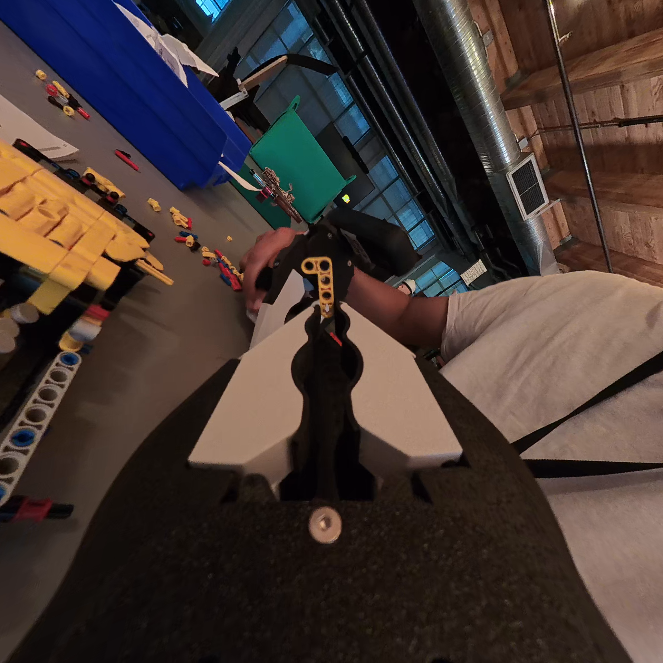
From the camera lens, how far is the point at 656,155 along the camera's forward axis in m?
2.612

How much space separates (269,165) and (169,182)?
100.3cm

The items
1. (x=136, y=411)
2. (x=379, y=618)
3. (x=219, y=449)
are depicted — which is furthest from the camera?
(x=136, y=411)

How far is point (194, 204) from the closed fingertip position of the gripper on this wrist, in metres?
0.359

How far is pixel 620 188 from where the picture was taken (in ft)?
9.519

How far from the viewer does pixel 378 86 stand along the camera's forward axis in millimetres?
4865

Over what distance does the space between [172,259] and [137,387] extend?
6.15 inches

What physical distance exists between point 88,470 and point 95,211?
0.118 m

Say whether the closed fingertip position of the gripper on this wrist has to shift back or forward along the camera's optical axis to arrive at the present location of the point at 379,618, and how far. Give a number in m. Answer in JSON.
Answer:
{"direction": "back", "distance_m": 0.113}

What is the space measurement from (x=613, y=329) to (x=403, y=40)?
5447 millimetres

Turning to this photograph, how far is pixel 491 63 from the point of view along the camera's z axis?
3208mm

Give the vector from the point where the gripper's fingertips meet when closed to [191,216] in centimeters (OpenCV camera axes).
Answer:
(-18.5, -13.8, 21.5)

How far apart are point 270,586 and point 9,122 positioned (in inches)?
13.77

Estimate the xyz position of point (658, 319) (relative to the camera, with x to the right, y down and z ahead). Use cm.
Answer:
(33.6, -1.2, 28.5)

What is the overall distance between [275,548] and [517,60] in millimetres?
4950

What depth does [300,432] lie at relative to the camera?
0.071 metres

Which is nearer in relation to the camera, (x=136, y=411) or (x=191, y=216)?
(x=136, y=411)

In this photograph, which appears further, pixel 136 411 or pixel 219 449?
pixel 136 411

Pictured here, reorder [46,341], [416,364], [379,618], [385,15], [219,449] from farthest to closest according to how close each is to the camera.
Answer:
[385,15] > [46,341] > [416,364] > [219,449] > [379,618]

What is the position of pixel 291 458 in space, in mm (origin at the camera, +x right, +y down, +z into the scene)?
(-10, 32, 71)

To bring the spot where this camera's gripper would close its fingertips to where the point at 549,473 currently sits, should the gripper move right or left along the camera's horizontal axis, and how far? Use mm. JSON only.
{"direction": "right", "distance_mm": 193}

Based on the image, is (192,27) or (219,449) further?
(192,27)

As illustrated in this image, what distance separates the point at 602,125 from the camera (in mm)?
2759

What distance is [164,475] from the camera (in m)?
0.061

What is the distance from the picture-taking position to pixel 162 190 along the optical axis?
1.143 feet

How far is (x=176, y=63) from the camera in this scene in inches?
12.69

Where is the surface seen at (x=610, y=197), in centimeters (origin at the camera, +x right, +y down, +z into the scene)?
(294.0, -141.1, 293.3)
